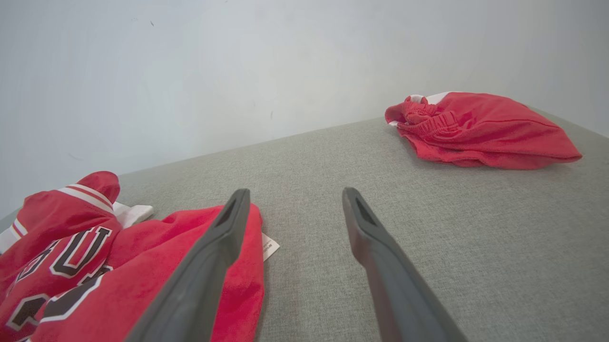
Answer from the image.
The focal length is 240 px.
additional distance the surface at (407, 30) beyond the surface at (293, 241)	26.6 centimetres
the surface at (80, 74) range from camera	49.7 centimetres
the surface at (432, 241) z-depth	17.7 centimetres
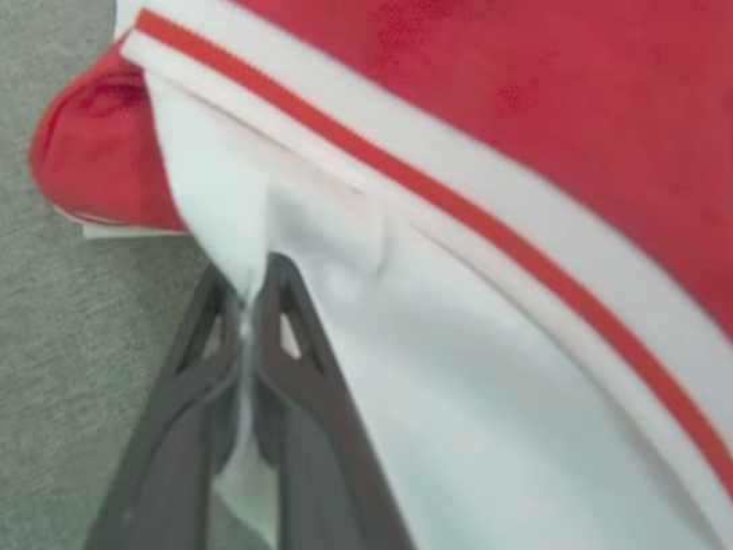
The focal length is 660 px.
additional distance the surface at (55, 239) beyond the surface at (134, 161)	2.5 centimetres
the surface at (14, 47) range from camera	14.0 centimetres
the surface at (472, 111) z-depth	10.4 centimetres
